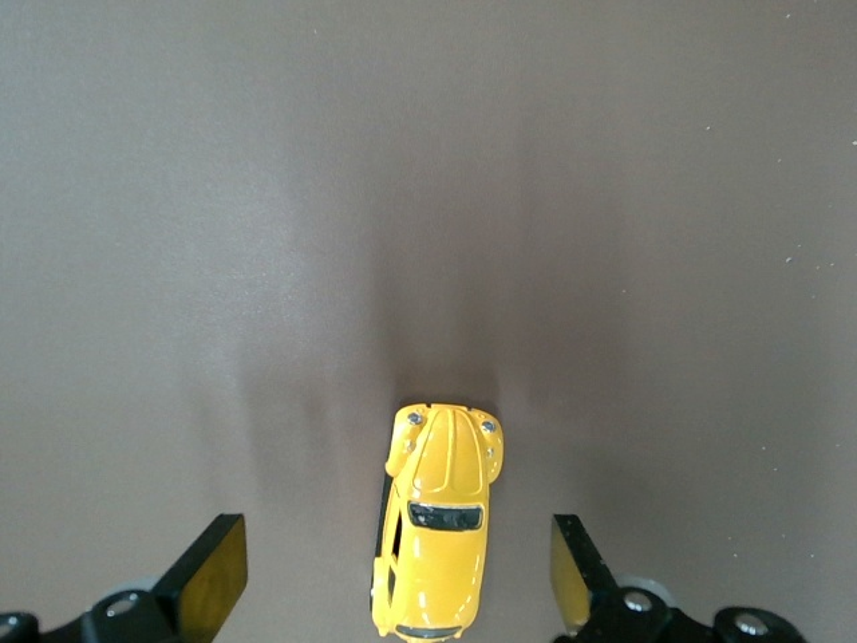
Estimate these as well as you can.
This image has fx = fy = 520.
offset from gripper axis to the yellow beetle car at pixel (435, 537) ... 12 mm right; 21 mm down
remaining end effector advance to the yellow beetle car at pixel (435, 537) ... 32 mm
